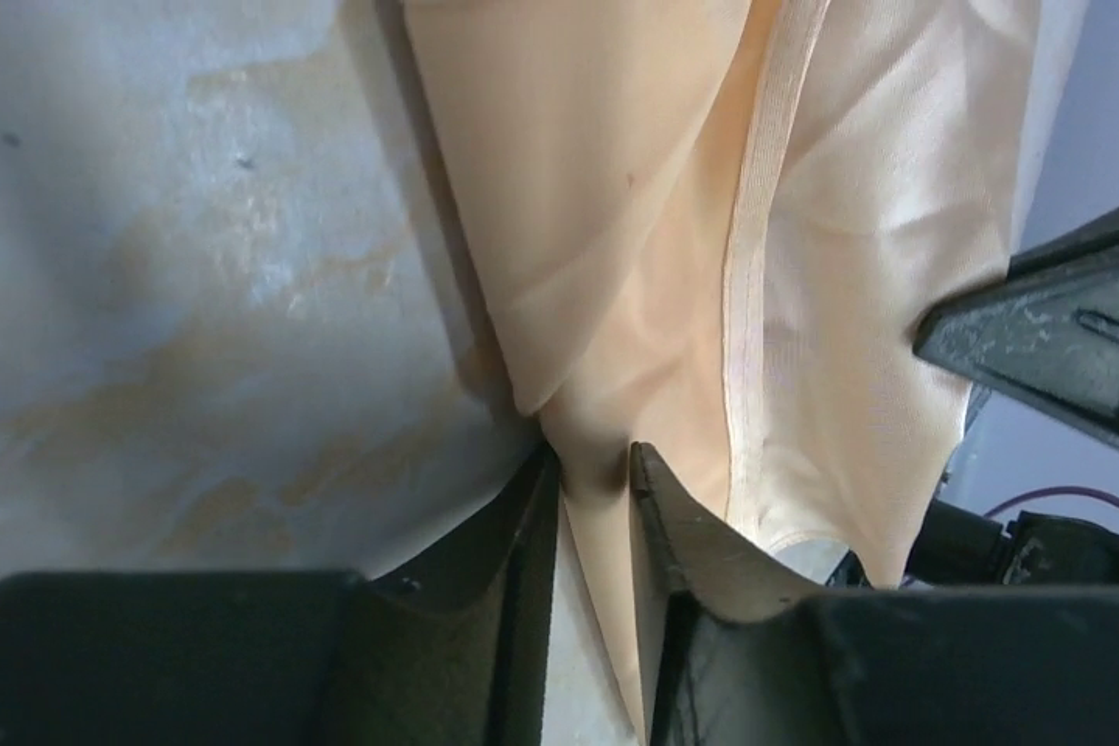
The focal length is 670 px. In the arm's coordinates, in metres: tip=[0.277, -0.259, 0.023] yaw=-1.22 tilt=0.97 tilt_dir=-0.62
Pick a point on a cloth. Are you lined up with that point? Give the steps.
Cloth: pixel (731, 162)
Spot straight below the gripper: (594, 460)
Error right in the picture ~ 0.041 m
Error up in the picture ~ 0.062 m
Picture right, in the arm's axes = (cos(yaw), sin(yaw)) = (cos(-1.22), sin(-1.22)) = (0.344, -0.939)
Picture up, in the arm's axes = (-sin(yaw), cos(yaw)) = (0.939, 0.344)
Move = error right * picture right + error up * picture up = 0.041 * (0.344, -0.939) + 0.062 * (0.939, 0.344) = (0.072, -0.017) m
Target = tip + move = (0.277, -0.259) + (0.072, -0.017) = (0.349, -0.276) m
Distance to move = sqrt(0.072**2 + (-0.017)**2) = 0.074 m
Lined up (within 0.02 m)? 0.074 >= 0.02, so no
